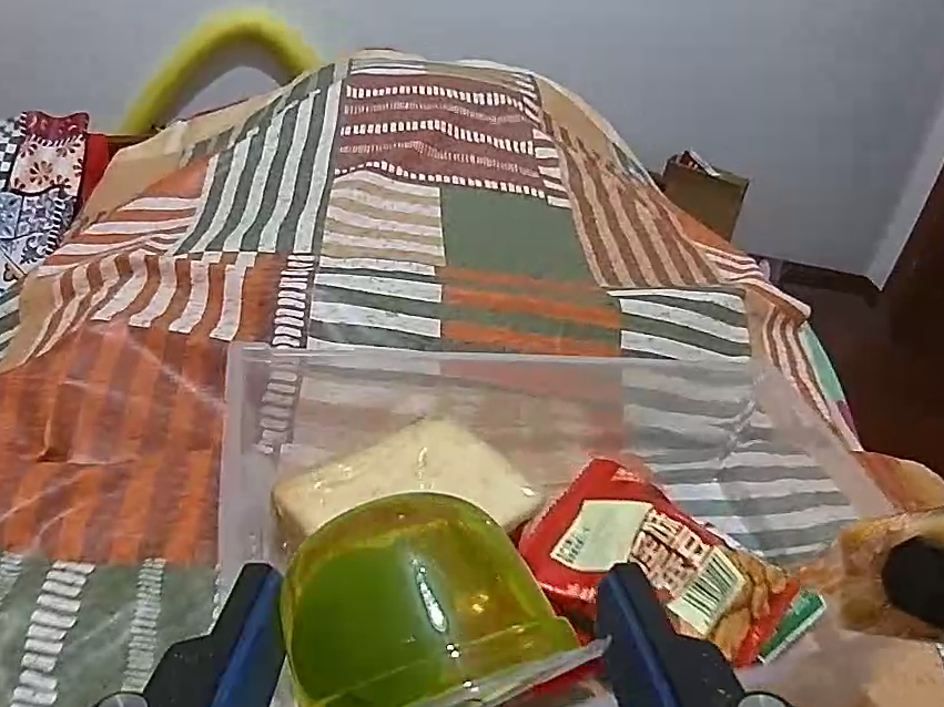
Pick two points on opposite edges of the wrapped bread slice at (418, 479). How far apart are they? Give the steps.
Real size: about 8.2 cm
Endpoints: (272, 493), (520, 470)
Size in pixels = sqrt((520 - 272)^2 + (493 - 470)^2) = 249 px
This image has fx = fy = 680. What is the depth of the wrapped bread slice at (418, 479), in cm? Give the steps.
Distance = focal length * real size / size in pixels = 680 * 8.2 / 249 = 22.4 cm
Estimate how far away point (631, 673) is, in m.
0.092
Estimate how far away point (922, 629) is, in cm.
13.2
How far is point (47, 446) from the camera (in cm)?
29.3
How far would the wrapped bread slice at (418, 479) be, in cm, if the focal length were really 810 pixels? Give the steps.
Distance = focal length * real size / size in pixels = 810 * 8.2 / 249 = 26.7 cm
